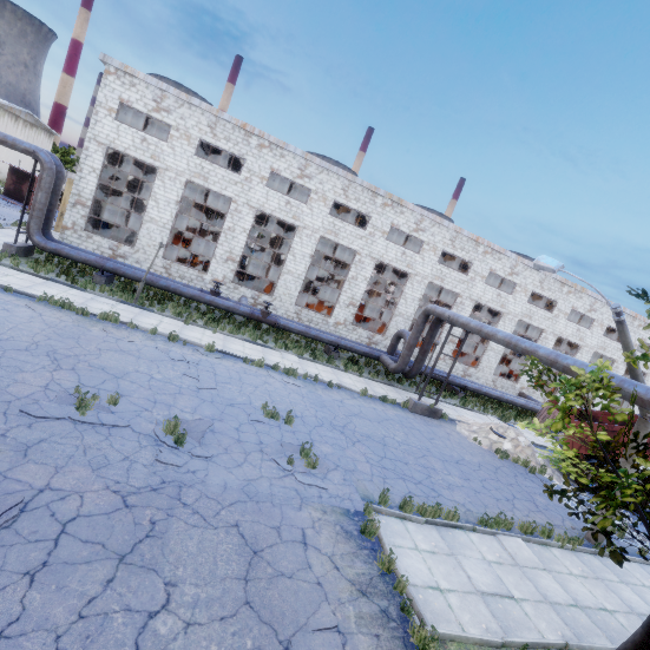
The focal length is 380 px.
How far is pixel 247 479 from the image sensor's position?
28.7ft

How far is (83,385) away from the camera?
10.0 m

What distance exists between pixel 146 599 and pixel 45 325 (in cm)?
1071

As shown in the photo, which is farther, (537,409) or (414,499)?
(537,409)

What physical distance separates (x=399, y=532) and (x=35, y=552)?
23.1ft

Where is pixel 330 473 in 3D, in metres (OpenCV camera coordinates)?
(0.18, 4.09, 10.35)

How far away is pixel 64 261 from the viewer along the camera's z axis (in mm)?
20544

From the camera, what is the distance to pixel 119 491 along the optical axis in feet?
23.1

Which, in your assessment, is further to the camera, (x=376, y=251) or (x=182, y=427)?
(x=376, y=251)

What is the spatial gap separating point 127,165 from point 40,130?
31.6 metres

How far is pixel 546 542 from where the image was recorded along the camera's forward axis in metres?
10.9

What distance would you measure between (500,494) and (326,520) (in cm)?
803

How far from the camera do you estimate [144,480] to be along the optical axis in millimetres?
7516

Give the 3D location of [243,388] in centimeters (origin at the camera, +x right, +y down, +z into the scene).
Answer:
(-293, 232, 1375)

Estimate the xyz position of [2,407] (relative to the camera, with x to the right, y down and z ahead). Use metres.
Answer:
(-6.74, 1.74, 8.06)

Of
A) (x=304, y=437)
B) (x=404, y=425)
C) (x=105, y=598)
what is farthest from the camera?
(x=404, y=425)

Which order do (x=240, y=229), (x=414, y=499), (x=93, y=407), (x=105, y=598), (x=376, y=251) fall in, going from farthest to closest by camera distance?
(x=376, y=251), (x=240, y=229), (x=414, y=499), (x=93, y=407), (x=105, y=598)

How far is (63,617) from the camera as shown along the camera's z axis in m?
4.75

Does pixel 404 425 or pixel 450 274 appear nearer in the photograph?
pixel 404 425

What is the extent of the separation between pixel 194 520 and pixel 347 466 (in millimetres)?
5142

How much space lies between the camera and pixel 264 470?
369 inches

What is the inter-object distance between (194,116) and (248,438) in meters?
20.5

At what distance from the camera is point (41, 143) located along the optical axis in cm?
5022
